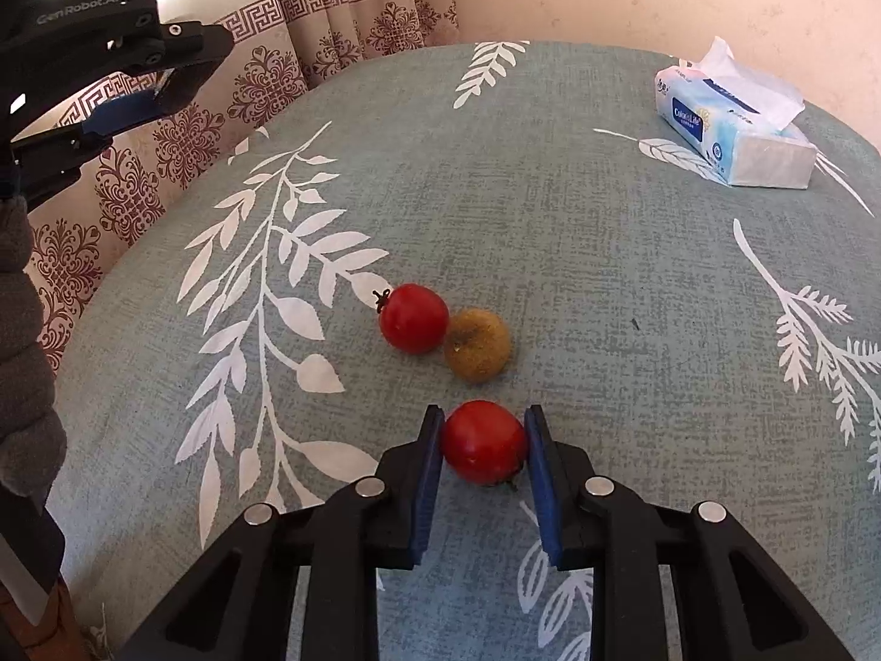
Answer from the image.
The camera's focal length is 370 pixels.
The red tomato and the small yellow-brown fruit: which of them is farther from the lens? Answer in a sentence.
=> When the red tomato and the small yellow-brown fruit are compared by camera distance, the farther is the small yellow-brown fruit.
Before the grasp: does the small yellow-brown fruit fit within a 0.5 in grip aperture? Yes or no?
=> No.
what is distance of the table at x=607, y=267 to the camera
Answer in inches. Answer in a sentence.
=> In this image, the depth of the table is roughly 6.8 in.
